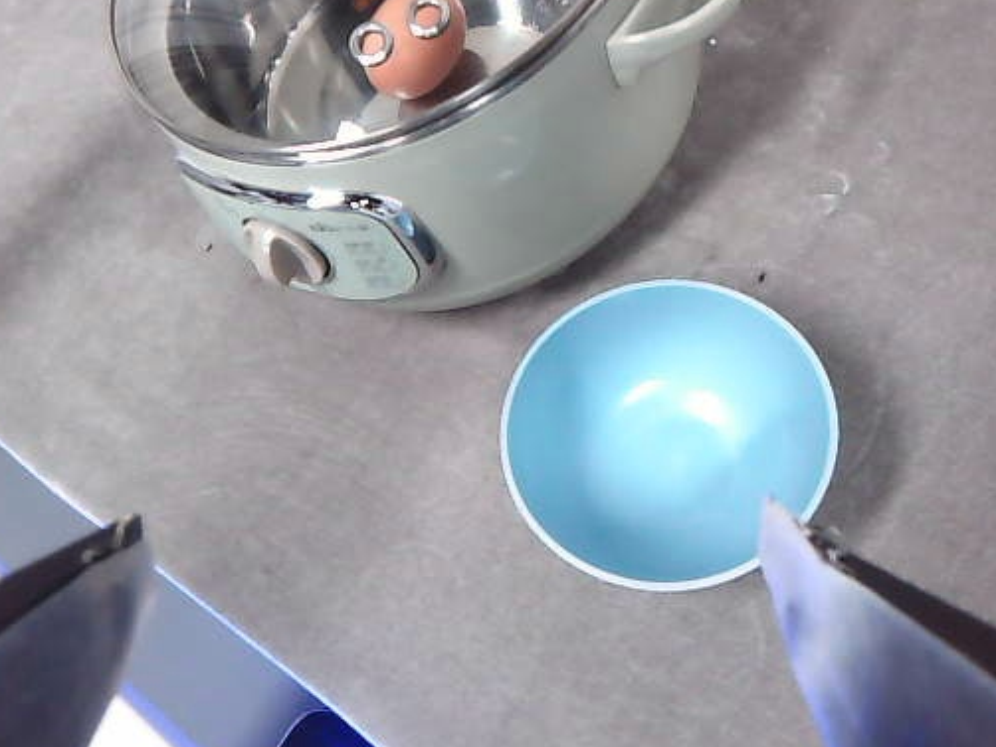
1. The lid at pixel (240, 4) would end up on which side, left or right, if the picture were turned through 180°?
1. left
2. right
2
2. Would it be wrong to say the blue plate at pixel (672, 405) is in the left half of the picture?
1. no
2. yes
2
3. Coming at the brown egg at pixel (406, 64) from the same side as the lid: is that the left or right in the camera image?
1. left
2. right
1
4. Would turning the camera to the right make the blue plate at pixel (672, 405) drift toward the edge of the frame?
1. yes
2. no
2
